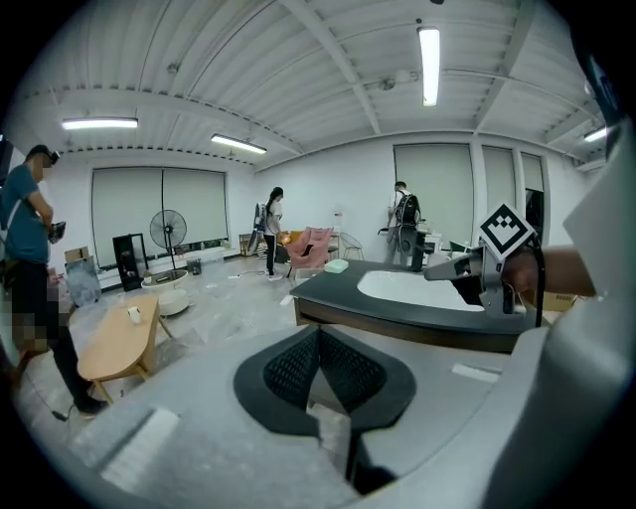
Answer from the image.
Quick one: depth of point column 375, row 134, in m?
Roughly 2.458 metres from the viewpoint.

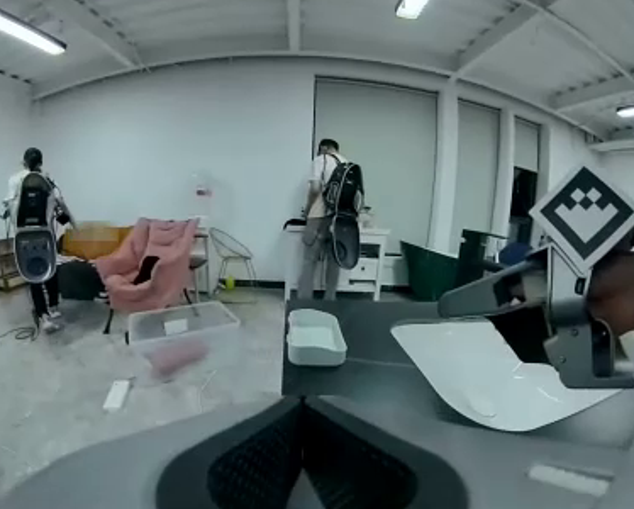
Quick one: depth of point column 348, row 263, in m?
Roughly 2.101 metres from the viewpoint.

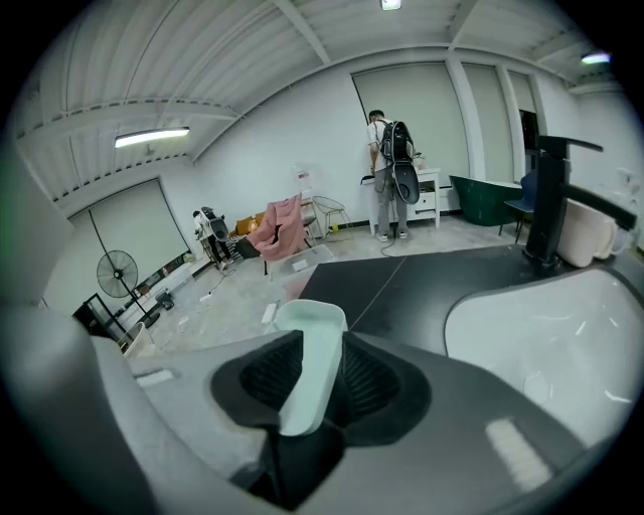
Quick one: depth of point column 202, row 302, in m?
Roughly 1.882 metres from the viewpoint.

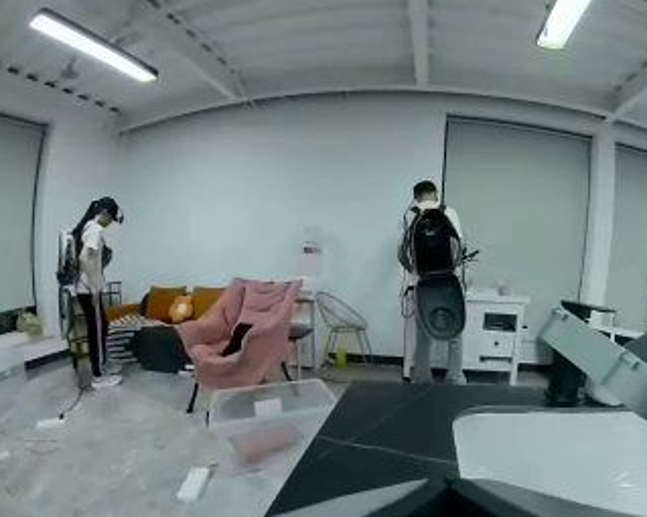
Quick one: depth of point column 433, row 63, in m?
Roughly 2.734 metres from the viewpoint.

